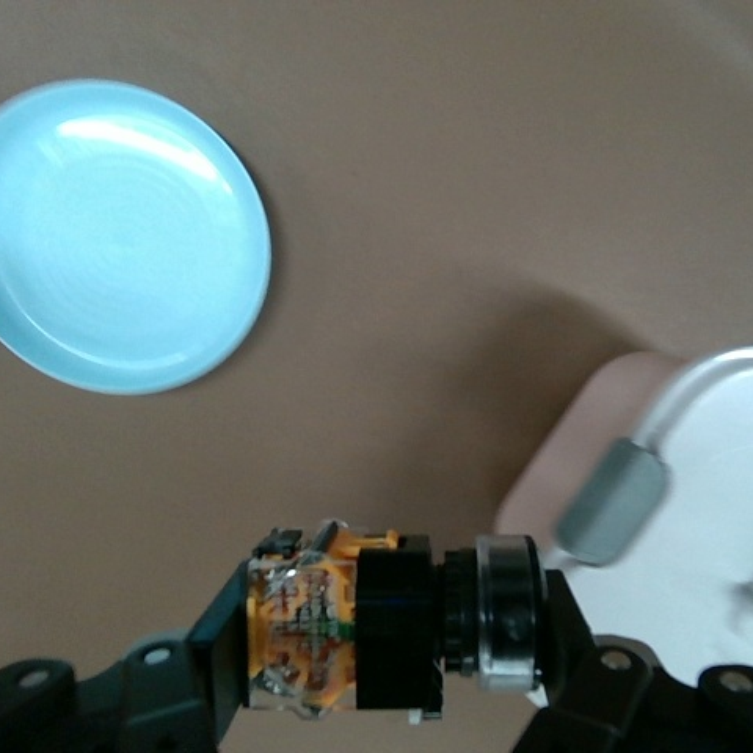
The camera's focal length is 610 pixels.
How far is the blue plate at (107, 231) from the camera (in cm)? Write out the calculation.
Actual size: about 18.6 cm
Edge pixels: (2, 341), (212, 131)
Size in pixels = sqrt((212 - 2)^2 + (341 - 131)^2) = 297 px
Distance = focal length * actual size / size in pixels = 610 * 18.6 / 297 = 38.2 cm
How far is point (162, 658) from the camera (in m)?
0.110
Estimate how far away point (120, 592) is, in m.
0.436
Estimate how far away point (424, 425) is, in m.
0.445
